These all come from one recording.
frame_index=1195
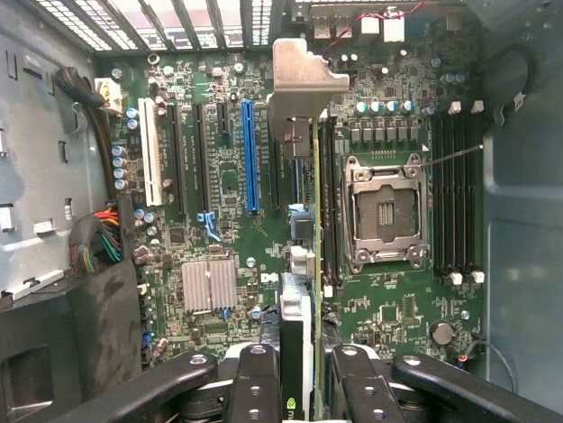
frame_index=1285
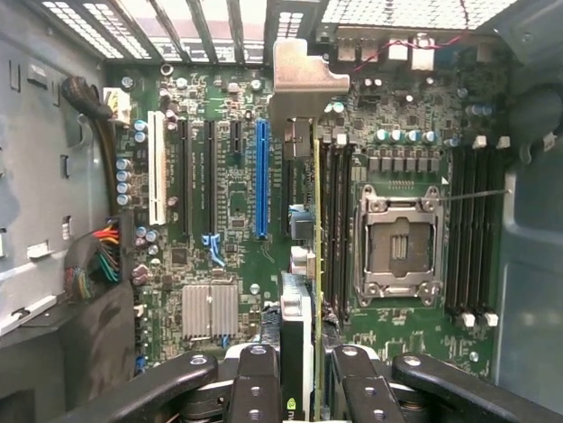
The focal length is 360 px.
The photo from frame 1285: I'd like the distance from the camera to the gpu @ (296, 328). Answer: The camera is 12cm from the gpu @ (296, 328).
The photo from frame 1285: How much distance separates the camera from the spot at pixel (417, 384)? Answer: Estimated at 9cm.
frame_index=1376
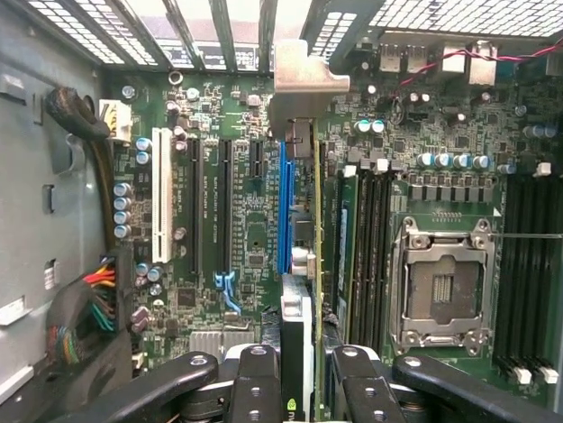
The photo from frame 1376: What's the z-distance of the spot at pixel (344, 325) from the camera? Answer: Depth: 24cm.
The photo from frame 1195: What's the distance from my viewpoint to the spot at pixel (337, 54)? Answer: The depth is 30cm.
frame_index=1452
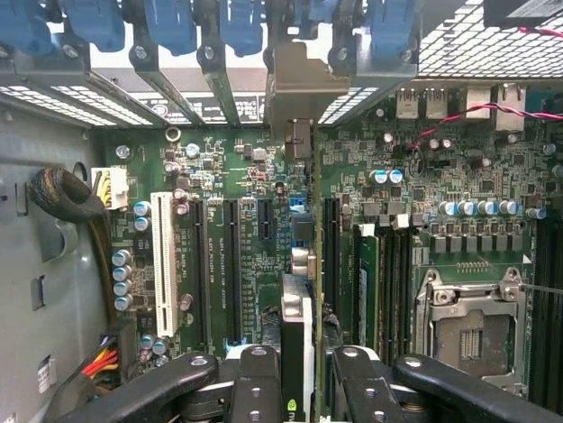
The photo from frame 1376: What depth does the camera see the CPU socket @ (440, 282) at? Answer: Looks like 25cm.
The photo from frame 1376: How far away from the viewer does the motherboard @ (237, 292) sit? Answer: That's 25cm.
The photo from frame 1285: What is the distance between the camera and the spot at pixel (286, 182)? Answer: Roughly 29cm from the viewpoint.
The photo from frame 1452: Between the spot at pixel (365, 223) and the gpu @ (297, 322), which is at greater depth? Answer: I think the spot at pixel (365, 223).
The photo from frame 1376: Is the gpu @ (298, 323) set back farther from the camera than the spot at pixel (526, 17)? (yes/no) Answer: No.
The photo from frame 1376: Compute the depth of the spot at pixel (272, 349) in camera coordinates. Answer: I'd estimate 11cm.
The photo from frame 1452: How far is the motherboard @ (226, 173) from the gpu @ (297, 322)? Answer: About 12cm apart.
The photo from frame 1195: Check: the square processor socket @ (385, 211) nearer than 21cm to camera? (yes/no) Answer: No.
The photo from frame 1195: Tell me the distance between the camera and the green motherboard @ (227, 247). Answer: Its depth is about 31cm.
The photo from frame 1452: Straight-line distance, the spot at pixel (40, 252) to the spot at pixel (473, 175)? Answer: About 25cm, straight-line.
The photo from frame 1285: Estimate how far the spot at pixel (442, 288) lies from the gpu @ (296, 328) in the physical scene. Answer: About 23cm.
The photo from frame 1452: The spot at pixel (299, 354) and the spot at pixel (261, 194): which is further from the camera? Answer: The spot at pixel (261, 194) is the farther one.
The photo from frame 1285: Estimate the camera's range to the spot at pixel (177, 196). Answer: It's about 28cm away.
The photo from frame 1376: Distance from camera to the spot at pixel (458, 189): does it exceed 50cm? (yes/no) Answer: No.
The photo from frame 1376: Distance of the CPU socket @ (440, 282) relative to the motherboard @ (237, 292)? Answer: It's about 15cm.
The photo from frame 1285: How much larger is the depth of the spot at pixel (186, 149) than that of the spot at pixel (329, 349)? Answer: Estimated 16cm.
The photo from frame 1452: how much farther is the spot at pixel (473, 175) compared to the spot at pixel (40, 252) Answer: The spot at pixel (473, 175) is farther by 7cm.
